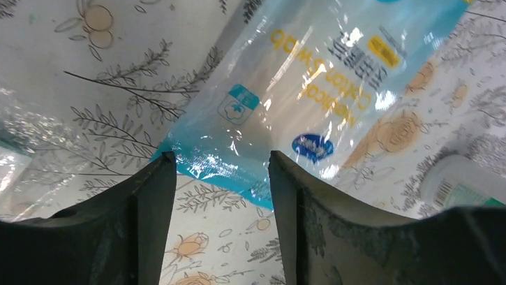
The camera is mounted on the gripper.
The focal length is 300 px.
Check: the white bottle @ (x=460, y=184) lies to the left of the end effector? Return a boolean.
false

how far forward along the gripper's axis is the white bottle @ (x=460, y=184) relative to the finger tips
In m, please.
0.018 meters

